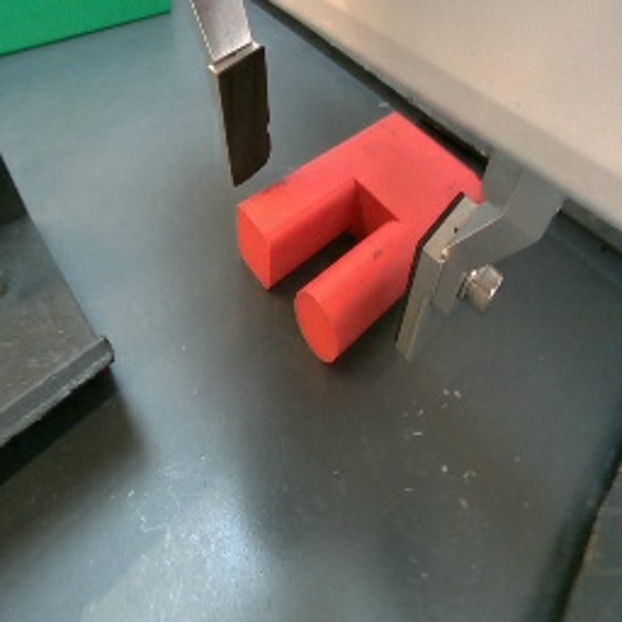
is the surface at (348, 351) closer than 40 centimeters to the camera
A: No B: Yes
B
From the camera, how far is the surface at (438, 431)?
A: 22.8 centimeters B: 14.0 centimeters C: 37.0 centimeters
B
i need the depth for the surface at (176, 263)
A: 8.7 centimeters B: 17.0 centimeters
B
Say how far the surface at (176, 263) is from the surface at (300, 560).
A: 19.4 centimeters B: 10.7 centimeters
B
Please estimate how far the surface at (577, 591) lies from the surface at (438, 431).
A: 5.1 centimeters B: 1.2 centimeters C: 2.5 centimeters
A
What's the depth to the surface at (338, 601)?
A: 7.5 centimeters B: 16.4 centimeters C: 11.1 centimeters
C
